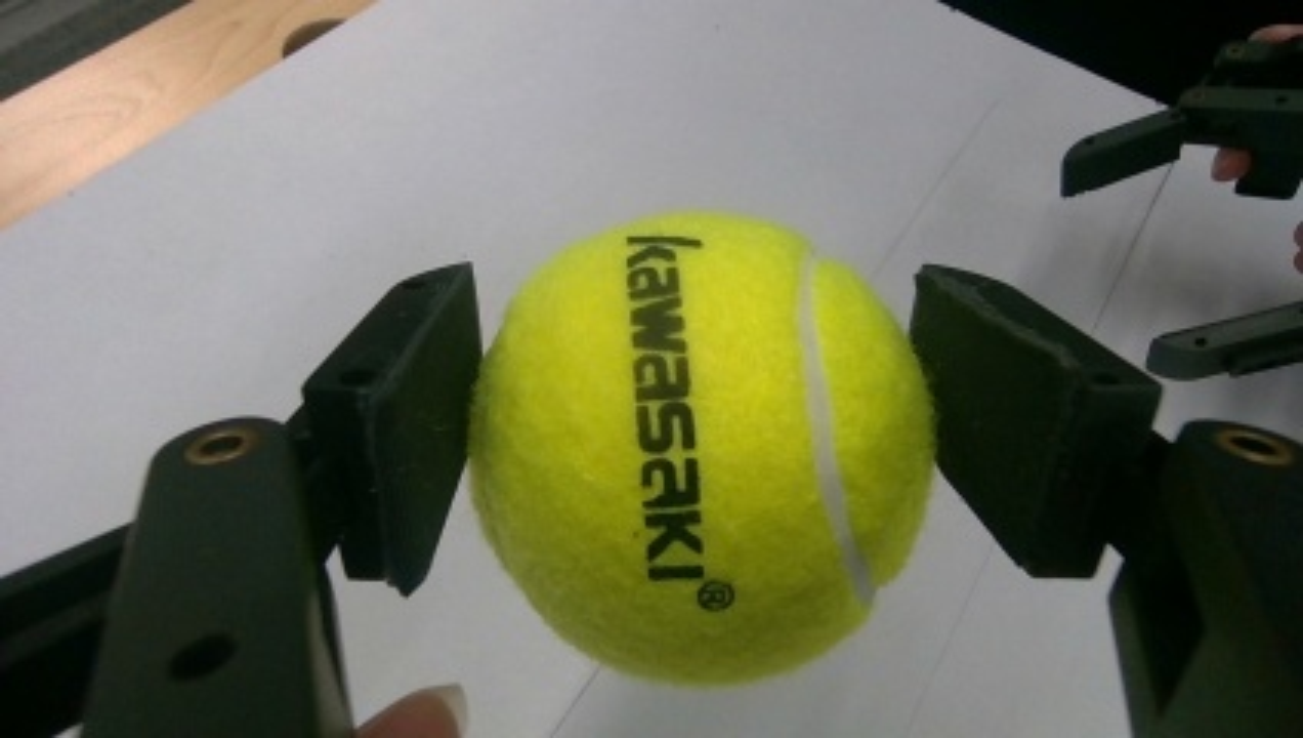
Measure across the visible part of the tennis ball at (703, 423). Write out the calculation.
Real size ≈ 5.2 cm
Opposite edges: (672, 681), (729, 217)
Apparent size = √((729 - 672)² + (681 - 217)²) = 467 px
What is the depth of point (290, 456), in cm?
7.1
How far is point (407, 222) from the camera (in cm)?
29.1
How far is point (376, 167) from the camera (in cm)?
30.5
